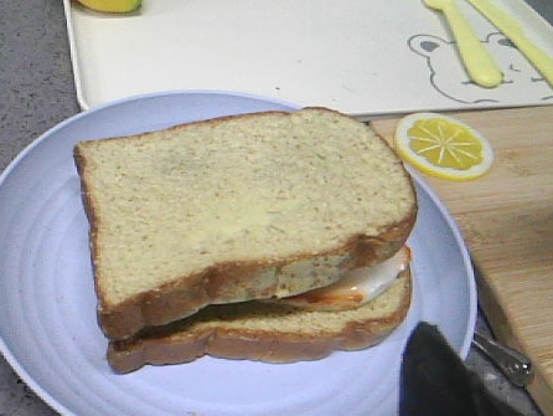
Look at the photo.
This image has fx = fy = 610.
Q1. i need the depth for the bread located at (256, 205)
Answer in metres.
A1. 0.253

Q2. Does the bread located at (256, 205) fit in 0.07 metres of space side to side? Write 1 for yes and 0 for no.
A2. 0

